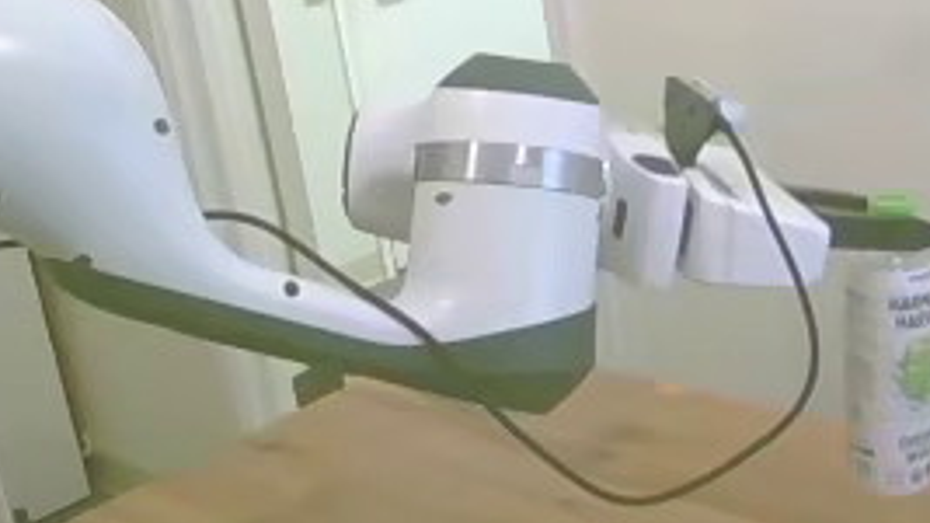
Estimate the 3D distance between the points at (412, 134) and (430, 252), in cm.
7.0
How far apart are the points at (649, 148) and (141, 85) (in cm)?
32.5
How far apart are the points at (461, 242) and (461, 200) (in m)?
0.02
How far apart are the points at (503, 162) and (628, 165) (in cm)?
11.4
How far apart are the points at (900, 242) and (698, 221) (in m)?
0.16
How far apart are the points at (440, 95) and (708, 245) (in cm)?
16.4
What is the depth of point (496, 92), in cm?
67.3
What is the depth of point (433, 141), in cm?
68.4
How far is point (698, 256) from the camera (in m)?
0.74
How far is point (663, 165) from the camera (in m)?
0.77
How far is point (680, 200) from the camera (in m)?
0.73
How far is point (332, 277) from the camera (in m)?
0.60
